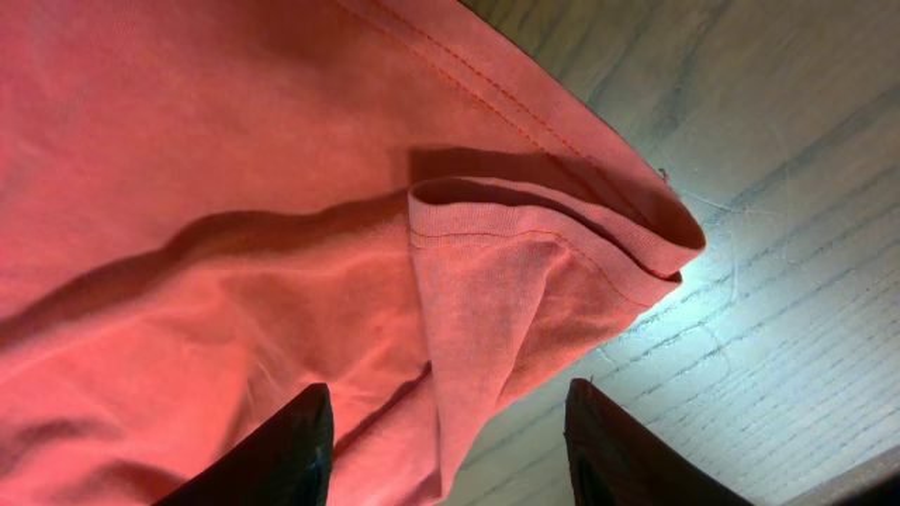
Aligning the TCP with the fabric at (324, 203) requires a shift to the left.
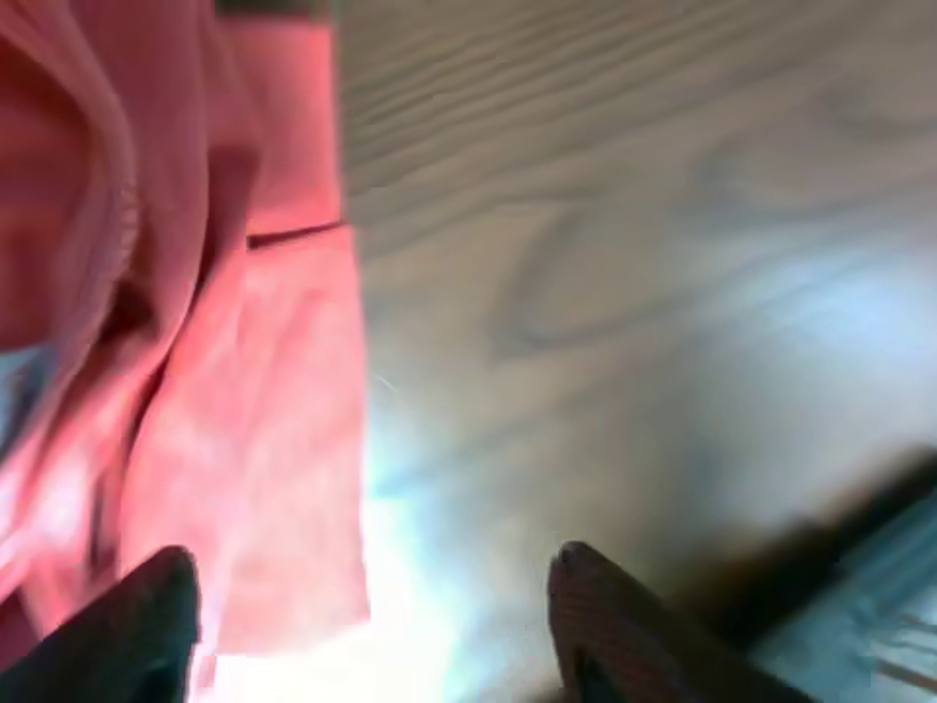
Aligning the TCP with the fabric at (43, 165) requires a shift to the left.
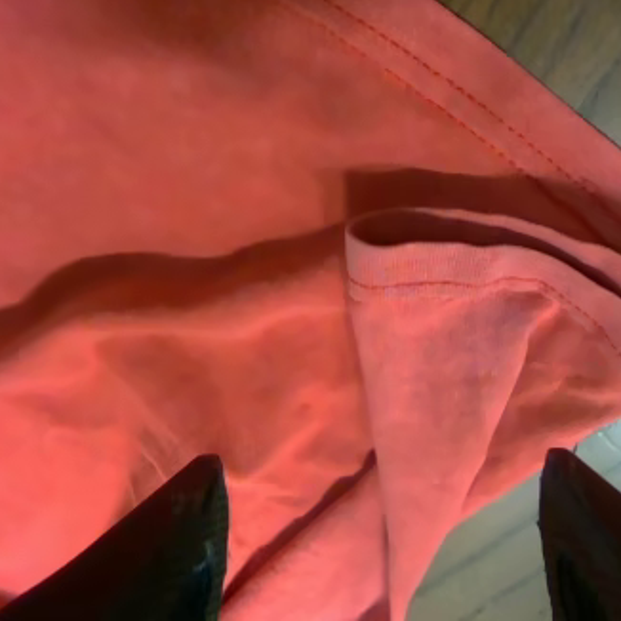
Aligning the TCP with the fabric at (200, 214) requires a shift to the left.
